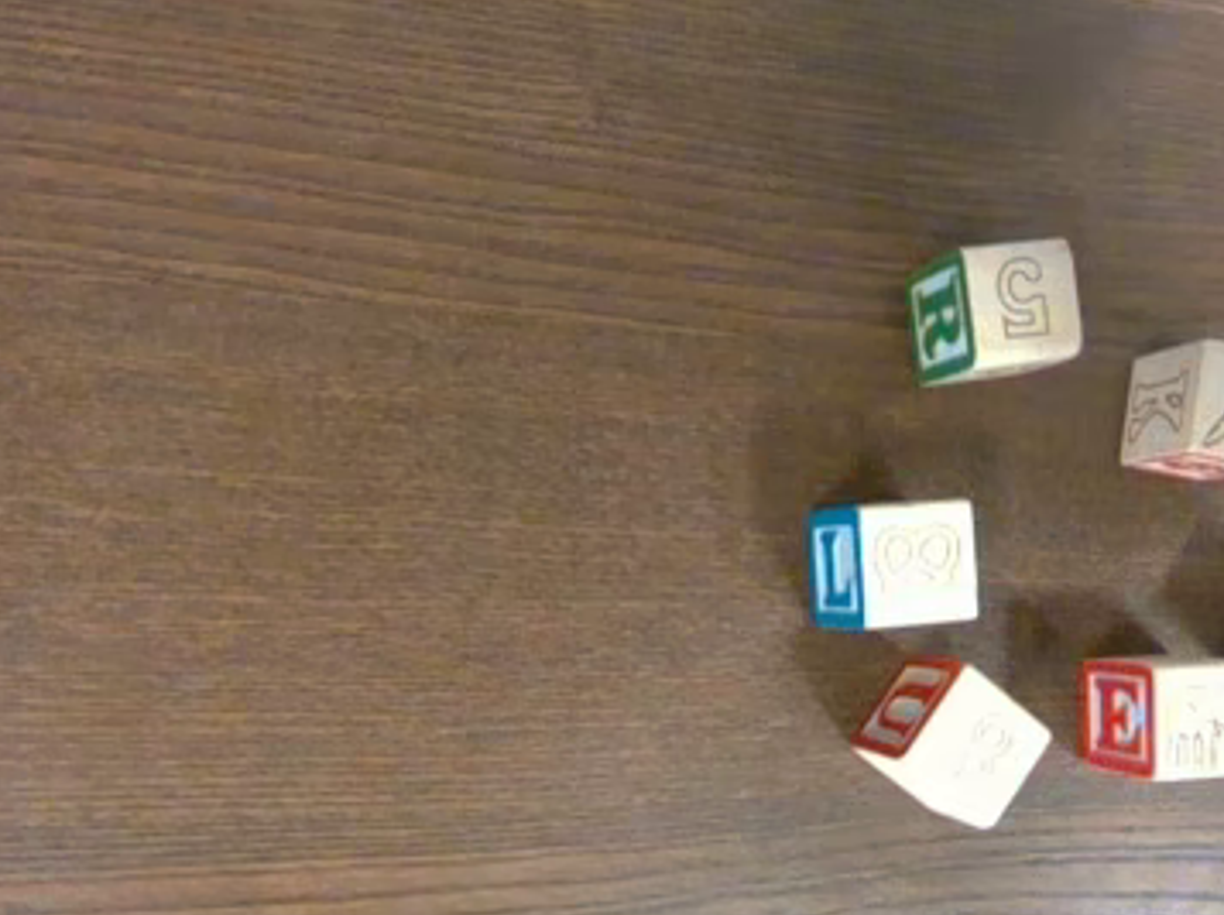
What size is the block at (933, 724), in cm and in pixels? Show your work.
Physical size: about 4.1 cm
Endpoints: (886, 689), (1017, 788)
Size in the image = sqrt((1017 - 886)^2 + (788 - 689)^2) = 164 px
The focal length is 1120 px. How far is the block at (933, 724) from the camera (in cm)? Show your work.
Depth = focal length * physical size / size in the image = 1120 * 4.1 / 164 = 28.0 cm
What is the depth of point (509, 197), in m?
0.282
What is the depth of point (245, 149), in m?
0.269
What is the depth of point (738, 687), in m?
0.294
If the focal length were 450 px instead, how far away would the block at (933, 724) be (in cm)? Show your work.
Depth = focal length * physical size / size in the image = 450 * 4.1 / 164 = 11.2 cm
